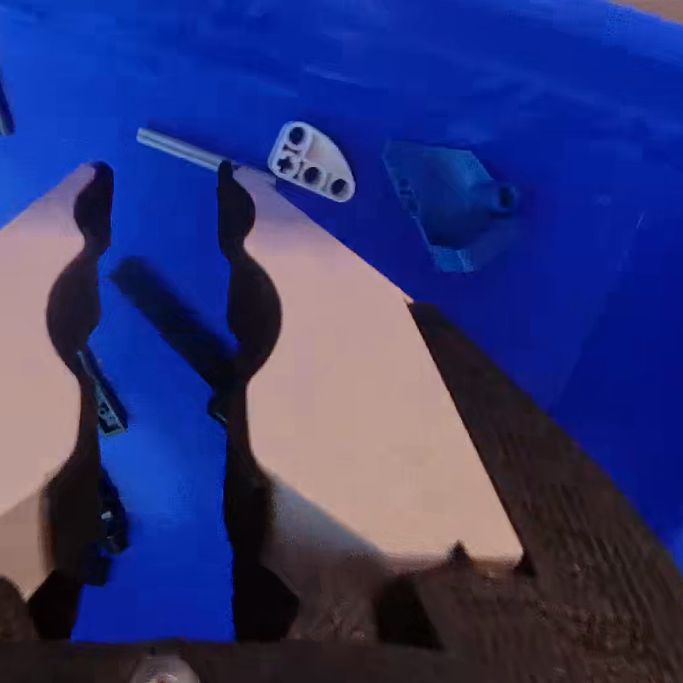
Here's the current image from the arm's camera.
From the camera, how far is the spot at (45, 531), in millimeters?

approximately 68 mm

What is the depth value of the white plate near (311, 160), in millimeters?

approximately 179 mm

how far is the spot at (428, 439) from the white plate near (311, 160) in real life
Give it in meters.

approximately 0.114 m

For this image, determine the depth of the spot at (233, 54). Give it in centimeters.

approximately 14.6 cm

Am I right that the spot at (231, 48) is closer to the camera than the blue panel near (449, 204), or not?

yes

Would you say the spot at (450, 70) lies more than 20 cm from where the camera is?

no

